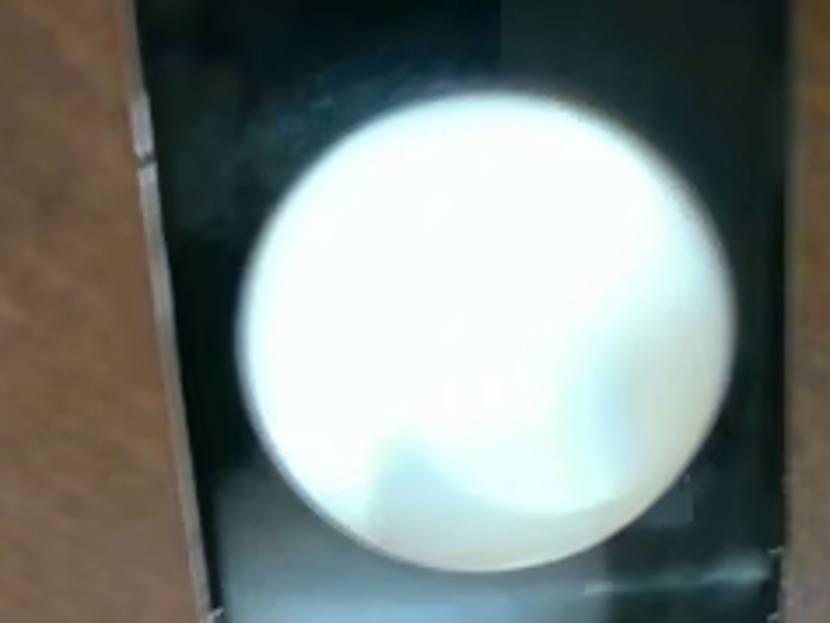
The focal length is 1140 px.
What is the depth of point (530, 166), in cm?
12.9
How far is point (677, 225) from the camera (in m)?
0.133
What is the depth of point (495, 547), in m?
0.139
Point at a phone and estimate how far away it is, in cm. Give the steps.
Pixel: (467, 92)
Opposite edges: (180, 432), (782, 432)
Span in the image = 782 - 180 = 602 px
Actual span ~ 7.3 cm
Distance from the camera = focal length * actual span / span in the image = 1140 * 7.3 / 602 = 13.8 cm
